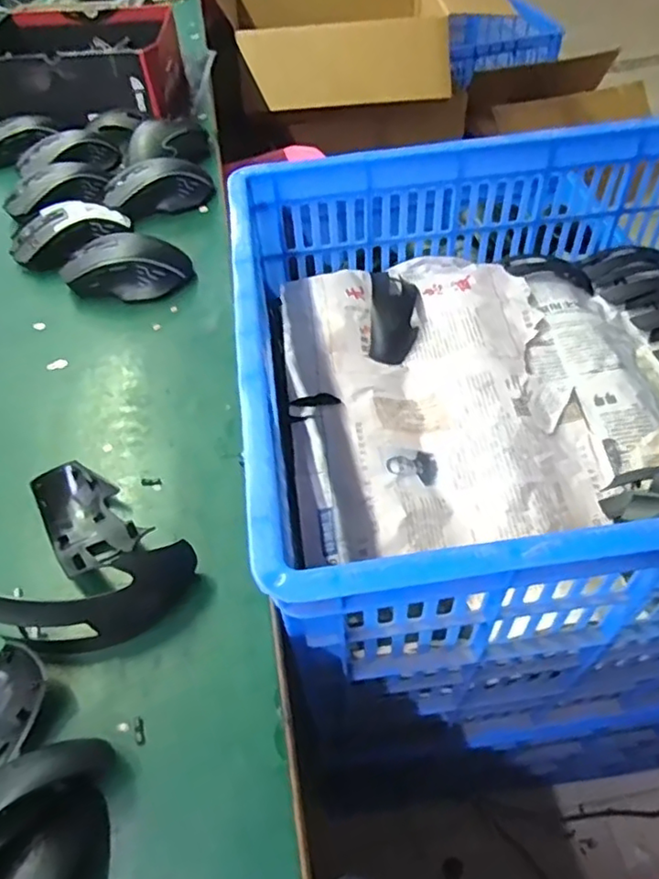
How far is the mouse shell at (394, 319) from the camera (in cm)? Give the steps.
Opposite edges: (395, 277), (393, 366)
True span ~ 9.0 cm
Span in pixels = sqrt((395 - 393)**2 + (366 - 277)**2) = 89 px
Focal length ~ 600 px
Distance = focal length * true span / span in pixels = 600 * 9.0 / 89 = 60.7 cm
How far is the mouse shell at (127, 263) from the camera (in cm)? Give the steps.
Opposite edges: (59, 271), (195, 271)
True span ~ 12.7 cm
Span in pixels = 195 - 59 = 136 px
Distance = focal length * true span / span in pixels = 600 * 12.7 / 136 = 56.0 cm
